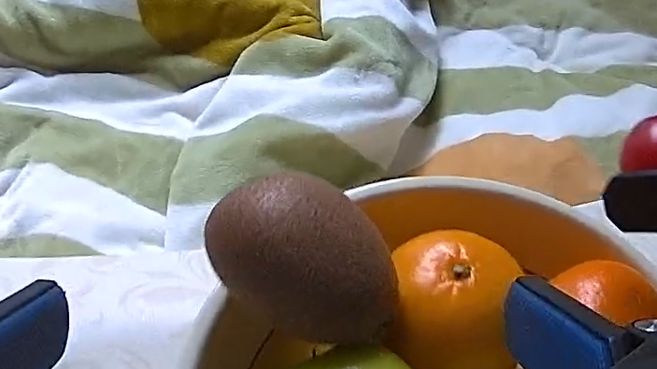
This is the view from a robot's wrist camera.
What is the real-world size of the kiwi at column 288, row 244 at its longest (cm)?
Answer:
6cm
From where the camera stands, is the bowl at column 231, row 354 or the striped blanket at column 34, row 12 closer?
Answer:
the bowl
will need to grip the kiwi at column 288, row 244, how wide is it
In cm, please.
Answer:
4cm
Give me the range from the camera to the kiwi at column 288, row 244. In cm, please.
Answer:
20cm
